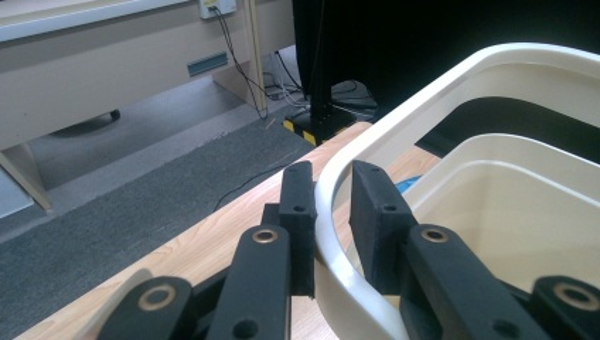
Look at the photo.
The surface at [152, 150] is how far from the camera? 1.575 m.
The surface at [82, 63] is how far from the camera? 1.133 m.
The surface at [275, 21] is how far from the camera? 1.589 m.
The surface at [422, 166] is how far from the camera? 0.613 m.
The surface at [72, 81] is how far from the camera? 1.145 m.
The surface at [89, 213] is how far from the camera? 1.287 m.
